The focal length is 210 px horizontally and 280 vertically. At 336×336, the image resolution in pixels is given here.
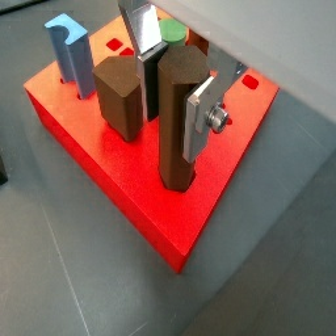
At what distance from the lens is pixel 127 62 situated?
0.182 meters

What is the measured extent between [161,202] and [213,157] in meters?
0.067

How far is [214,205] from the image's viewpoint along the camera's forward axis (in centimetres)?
18.6

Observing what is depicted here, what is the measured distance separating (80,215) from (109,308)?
79 mm

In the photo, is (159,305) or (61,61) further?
(61,61)

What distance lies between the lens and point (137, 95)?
0.569ft

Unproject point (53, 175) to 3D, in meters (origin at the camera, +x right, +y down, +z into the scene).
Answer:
(-0.132, 0.007, 0.241)

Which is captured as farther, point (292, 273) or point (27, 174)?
point (27, 174)

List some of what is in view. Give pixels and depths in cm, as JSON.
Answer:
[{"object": "board", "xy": [138, 178], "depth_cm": 18.8}]

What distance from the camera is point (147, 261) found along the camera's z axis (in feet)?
0.673

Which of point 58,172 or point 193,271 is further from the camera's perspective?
point 58,172

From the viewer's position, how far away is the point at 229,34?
70mm

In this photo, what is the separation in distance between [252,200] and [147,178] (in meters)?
0.131

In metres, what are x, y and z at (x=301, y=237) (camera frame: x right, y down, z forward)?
(0.130, 0.049, 0.193)

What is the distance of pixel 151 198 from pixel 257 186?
0.464 feet

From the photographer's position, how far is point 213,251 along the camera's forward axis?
21.2 centimetres

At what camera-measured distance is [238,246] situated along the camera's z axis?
216 mm

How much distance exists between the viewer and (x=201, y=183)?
189mm
